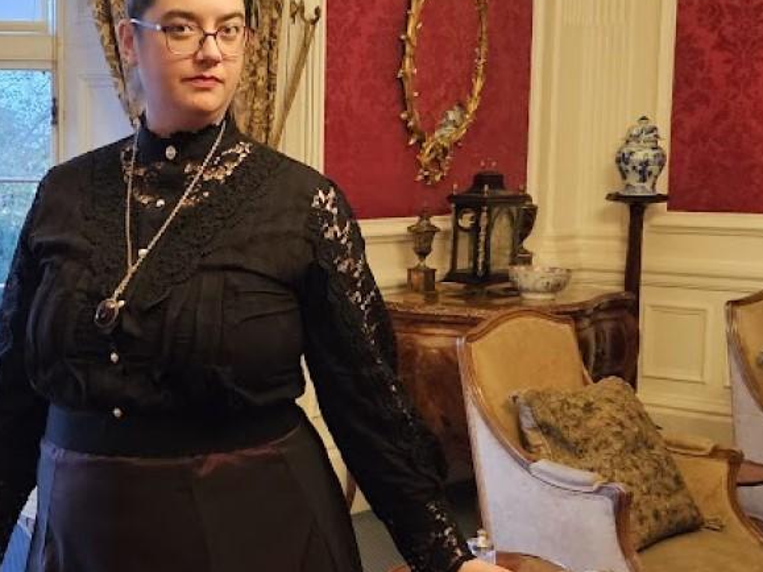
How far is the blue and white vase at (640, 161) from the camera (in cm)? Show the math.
Endpoints: (641, 115), (641, 196)
True size ≈ 34.6 cm
Size in the image = 196 − 115 = 81 px
Focal length ≈ 1420 px
Depth = focal length × true size ÷ size in the image = 1420 × 34.6 ÷ 81 = 606.6 cm
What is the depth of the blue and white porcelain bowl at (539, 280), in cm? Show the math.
Endpoints: (509, 274), (570, 279)
True size ≈ 24.2 cm
Size in the image = √((570 − 509)² + (279 − 274)²) = 61 px
Depth = focal length × true size ÷ size in the image = 1420 × 24.2 ÷ 61 = 563.3 cm
